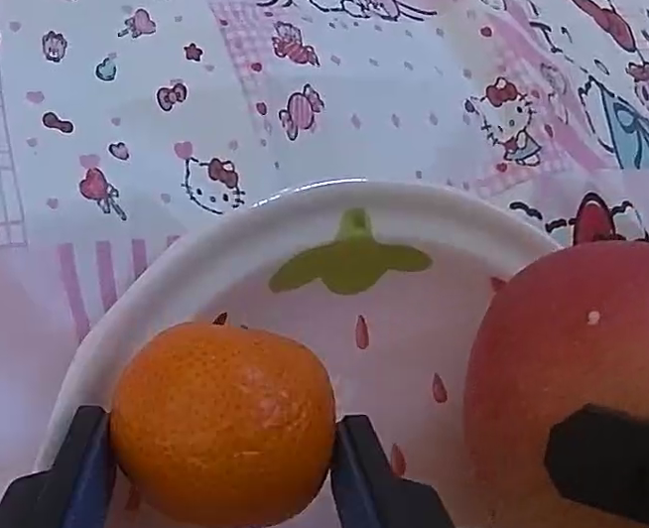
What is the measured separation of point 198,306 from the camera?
144mm

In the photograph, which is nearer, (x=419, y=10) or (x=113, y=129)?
(x=113, y=129)

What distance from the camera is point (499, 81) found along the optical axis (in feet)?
0.727

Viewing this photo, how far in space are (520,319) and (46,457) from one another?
0.104m

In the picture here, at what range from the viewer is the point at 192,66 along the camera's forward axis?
176 millimetres

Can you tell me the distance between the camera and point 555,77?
0.756 feet

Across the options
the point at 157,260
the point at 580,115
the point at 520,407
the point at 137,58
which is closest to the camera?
the point at 520,407

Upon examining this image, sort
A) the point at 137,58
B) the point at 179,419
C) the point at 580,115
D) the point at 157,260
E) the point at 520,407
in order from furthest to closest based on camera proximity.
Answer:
the point at 580,115 → the point at 137,58 → the point at 157,260 → the point at 520,407 → the point at 179,419

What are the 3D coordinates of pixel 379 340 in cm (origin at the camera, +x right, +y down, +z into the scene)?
(1.6, 2.2, 17.6)

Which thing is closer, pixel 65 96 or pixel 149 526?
pixel 149 526

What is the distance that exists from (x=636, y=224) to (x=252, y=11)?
0.532ft

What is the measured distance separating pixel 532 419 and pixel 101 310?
9.9 cm

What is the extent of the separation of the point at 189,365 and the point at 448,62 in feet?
0.551

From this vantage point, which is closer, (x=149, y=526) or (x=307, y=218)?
(x=149, y=526)

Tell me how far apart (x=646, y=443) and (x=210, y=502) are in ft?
0.257

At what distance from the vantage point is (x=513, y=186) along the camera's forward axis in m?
0.204

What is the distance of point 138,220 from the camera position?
0.148 m

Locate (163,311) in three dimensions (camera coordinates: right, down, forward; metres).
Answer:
(-0.037, 0.011, 0.136)

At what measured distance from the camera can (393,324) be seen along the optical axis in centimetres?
17.9

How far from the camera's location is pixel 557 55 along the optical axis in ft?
0.787

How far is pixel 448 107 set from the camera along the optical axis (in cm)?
20.9

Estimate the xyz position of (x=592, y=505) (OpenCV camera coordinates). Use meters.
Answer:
(0.053, 0.045, 0.103)
